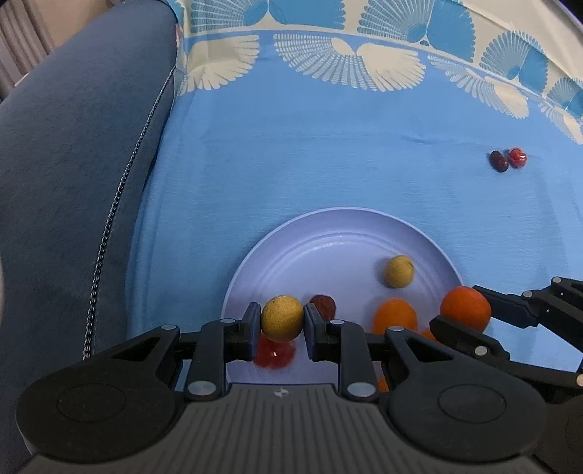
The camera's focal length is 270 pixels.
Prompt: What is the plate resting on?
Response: The plate is resting on a blue cloth with a pale fan-like pattern.

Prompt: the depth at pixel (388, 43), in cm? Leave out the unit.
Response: 38.3

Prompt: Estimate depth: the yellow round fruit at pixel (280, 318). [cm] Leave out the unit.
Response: 13.4

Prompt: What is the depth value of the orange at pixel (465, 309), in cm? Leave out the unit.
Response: 14.1

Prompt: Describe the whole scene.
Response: A pale lilac plate with small round orange, yellowish and dark red items sits on a patterned blue cloth, with two more small dark red items lying on the cloth near the upper right. A black gripper reaches in from the bottom, and another black gripper at the right has an orange ball-shaped item at its tip. A dark grey-blue upholstered piece of furniture with a zip-like seam is on the left.

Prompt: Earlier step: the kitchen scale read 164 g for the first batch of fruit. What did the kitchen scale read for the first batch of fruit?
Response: The kitchen scale read 164 g.

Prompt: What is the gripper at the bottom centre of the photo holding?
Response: It is holding a small, round, yellow-brown item that looks like a fruit between its two black fingers.

